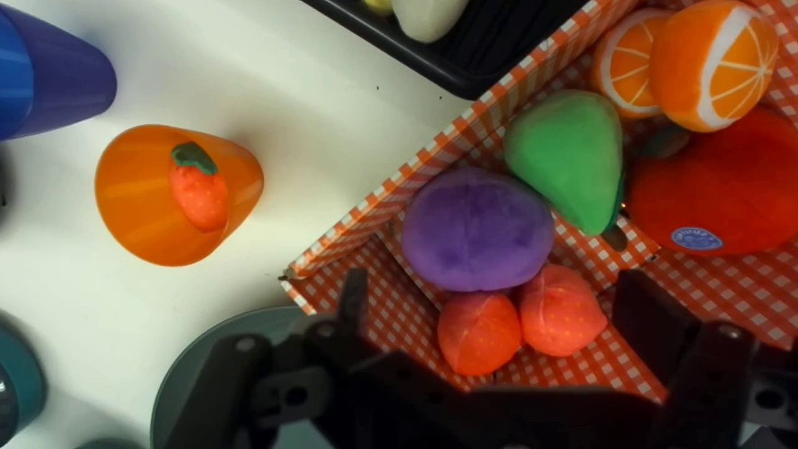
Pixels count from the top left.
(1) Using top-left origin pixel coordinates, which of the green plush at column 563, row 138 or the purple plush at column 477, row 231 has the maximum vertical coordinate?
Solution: the purple plush
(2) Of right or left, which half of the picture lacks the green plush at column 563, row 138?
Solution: left
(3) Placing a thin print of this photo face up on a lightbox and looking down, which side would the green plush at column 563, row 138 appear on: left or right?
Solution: right
